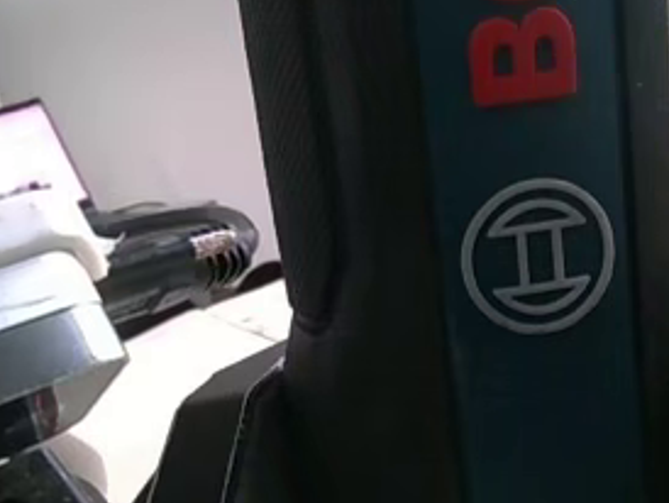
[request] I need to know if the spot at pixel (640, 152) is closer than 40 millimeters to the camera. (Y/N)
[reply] N
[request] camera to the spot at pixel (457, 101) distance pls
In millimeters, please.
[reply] roughly 64 millimeters
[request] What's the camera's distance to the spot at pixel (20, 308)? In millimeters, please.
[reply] roughly 142 millimeters
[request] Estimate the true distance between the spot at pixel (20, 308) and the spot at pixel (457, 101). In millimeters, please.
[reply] roughly 96 millimeters
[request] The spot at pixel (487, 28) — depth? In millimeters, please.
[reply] roughly 63 millimeters
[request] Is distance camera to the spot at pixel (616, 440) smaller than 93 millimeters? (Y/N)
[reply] Y
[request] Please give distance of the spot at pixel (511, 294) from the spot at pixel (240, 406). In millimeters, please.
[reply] roughly 25 millimeters
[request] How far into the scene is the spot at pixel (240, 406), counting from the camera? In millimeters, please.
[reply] roughly 79 millimeters
